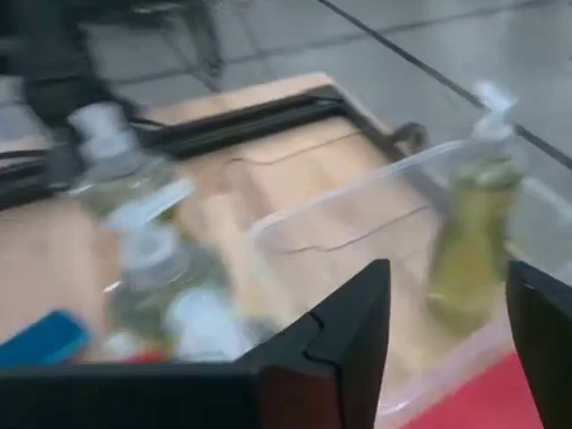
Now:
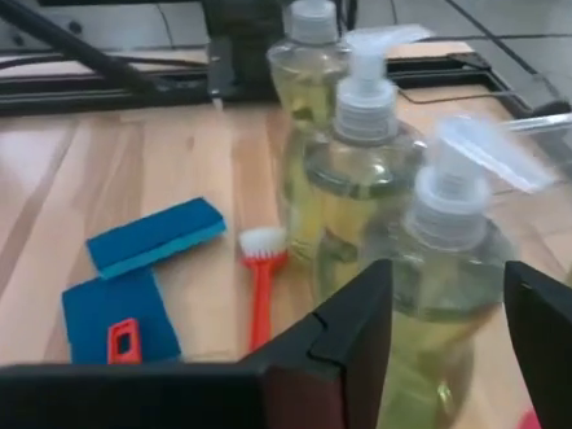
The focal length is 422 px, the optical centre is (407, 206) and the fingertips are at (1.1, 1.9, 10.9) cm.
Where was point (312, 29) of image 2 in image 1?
[111, 165]
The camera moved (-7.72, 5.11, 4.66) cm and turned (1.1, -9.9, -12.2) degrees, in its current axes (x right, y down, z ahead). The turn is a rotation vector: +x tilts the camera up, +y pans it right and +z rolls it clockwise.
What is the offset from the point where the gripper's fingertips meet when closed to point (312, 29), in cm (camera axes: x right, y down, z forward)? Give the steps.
Same point in image 1: (111, 165)
Lens distortion: small
With the camera's turn undone = (111, 165) rotated by (-1.1, 9.9, 12.2) degrees = (222, 128)
Shift in y = 128 − 29 = 99 px
Pixels from centre = 128 − 206 = -78 px
Depth = (focal length × move down − pixels from centre × move ahead) / shift = (422 × 5.11 − (-78) × 4.66) / 99 = (2156.42 − (-363.48)) / 99 = 2519.9 / 99 = 25.5 cm
Right of the camera = (x − centre x) × depth / focal length = (312 − 407) × 25.5 / 422 = -5.7 cm
Down from the camera = (y − centre y) × depth / focal length = (29 − 206) × 25.5 / 422 = -10.7 cm
Offset = (right, down, depth) − fingertips = (-5.7, -10.7, 25.5) − (1.1, 1.9, 10.9) = (-6.8, -12.6, 14.6) cm
Would closing now pinch that exact spot? no
